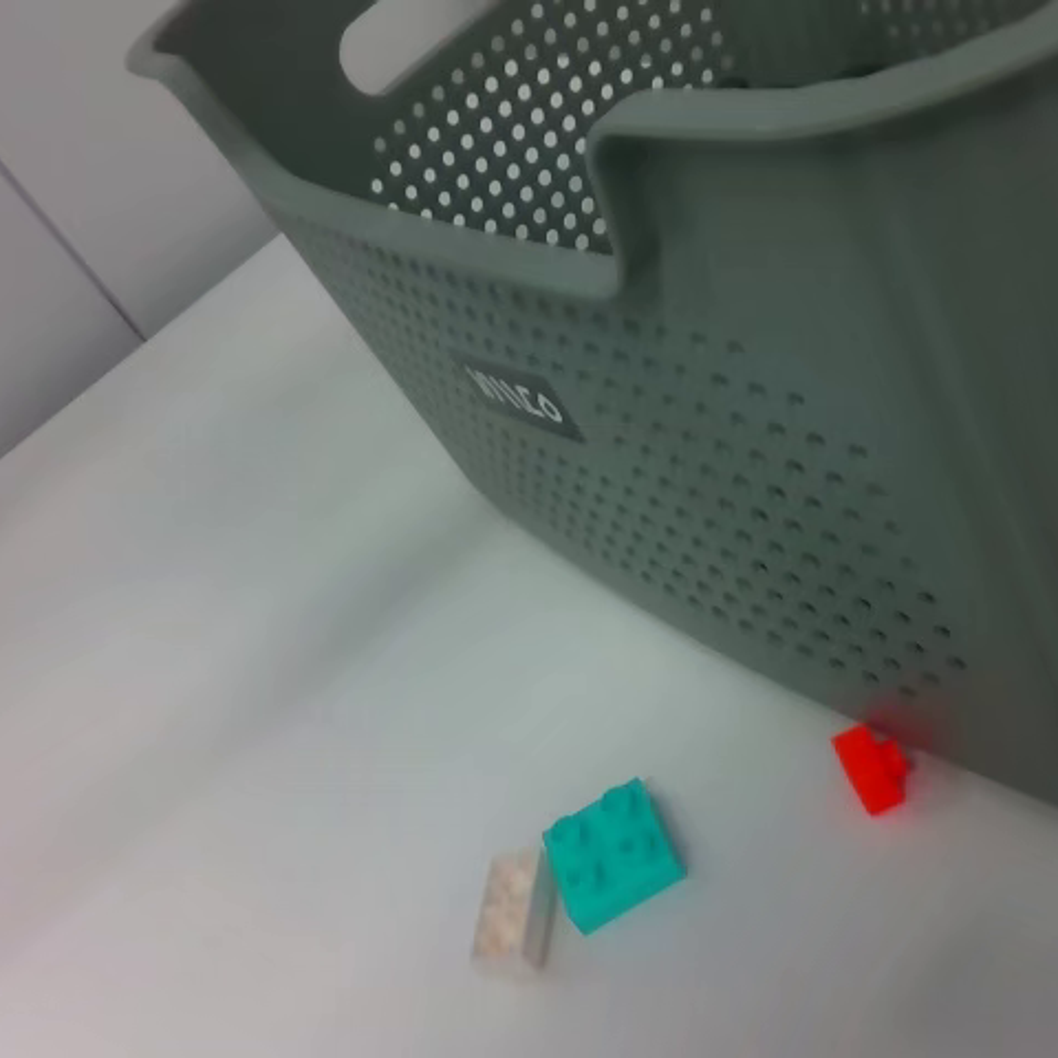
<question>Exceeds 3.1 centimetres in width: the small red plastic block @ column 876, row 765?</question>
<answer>no</answer>
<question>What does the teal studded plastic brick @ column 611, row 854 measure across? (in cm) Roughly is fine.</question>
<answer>3 centimetres</answer>
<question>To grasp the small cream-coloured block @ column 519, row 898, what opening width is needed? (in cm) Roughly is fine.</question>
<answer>2 centimetres</answer>
